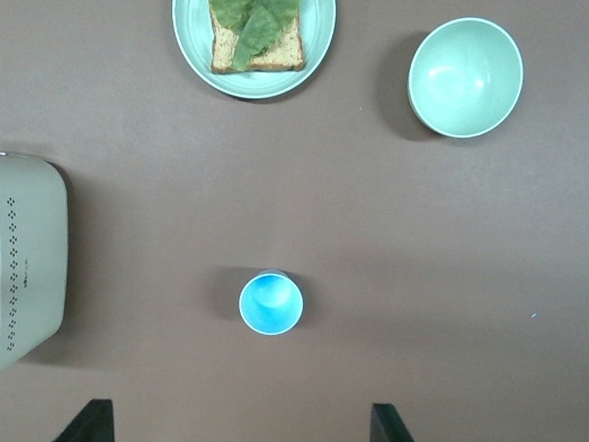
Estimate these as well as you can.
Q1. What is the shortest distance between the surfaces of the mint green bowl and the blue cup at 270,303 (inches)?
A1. 10.3

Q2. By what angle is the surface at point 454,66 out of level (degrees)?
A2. 12

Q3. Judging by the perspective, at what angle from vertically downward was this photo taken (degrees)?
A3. 6

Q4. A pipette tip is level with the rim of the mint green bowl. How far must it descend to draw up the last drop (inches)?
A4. 1.3

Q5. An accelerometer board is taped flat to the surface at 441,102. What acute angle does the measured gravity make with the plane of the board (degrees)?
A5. 82

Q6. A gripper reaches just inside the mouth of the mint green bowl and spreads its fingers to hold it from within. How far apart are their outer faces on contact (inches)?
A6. 5.0

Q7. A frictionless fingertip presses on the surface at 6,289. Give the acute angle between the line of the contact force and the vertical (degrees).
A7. 87

